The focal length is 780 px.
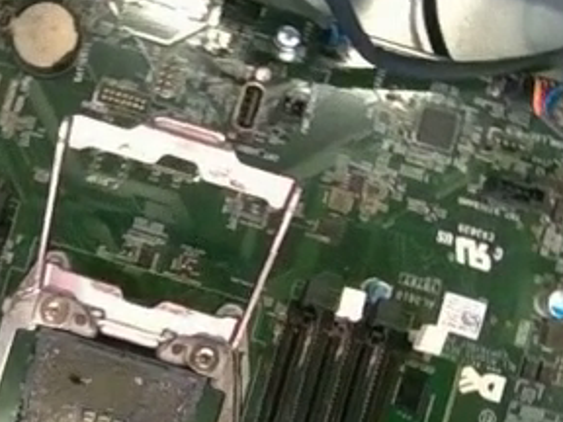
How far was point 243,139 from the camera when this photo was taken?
0.239m

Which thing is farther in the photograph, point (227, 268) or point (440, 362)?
point (227, 268)

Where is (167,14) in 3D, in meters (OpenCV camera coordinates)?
(-0.035, -0.061, 0.238)

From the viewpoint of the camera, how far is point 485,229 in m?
0.248

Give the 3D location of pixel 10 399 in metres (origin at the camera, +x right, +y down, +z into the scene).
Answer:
(-0.080, 0.056, 0.219)

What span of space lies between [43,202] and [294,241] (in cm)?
7.7

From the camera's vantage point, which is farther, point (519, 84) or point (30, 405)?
point (519, 84)

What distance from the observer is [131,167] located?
233 mm

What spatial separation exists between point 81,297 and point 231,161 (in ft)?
0.199

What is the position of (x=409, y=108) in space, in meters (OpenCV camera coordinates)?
(0.038, -0.031, 0.248)

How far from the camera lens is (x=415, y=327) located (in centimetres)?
24.3

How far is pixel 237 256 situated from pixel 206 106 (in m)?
0.047

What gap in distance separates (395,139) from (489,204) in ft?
0.113

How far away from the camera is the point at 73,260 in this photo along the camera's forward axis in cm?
22.7

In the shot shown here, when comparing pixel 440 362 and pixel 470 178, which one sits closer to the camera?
pixel 440 362

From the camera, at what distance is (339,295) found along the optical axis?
0.221 metres

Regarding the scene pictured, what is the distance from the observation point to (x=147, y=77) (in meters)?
0.236

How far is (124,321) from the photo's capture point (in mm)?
219

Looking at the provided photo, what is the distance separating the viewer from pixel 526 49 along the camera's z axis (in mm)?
269

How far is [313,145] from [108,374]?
93 mm

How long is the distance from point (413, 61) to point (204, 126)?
64mm
